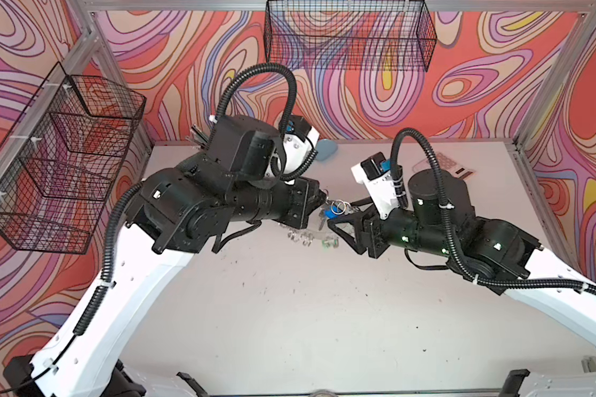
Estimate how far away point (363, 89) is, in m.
1.153
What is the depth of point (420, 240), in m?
0.546
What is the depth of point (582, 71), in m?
1.014
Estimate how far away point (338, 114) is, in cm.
121.6
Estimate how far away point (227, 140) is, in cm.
41.7
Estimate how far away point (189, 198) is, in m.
0.384
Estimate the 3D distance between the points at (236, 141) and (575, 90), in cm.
102.1
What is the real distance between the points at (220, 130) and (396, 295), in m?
0.660
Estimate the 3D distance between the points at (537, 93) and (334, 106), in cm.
60.0
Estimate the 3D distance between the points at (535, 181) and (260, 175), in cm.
105.6
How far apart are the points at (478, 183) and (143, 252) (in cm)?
98.5
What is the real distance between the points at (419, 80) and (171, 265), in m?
0.937
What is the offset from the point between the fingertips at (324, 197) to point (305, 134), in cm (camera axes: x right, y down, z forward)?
-2.7, -9.1, -6.9
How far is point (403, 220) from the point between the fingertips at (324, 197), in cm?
12.7
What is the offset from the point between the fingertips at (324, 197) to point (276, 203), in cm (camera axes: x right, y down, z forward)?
-6.2, 0.3, -11.5
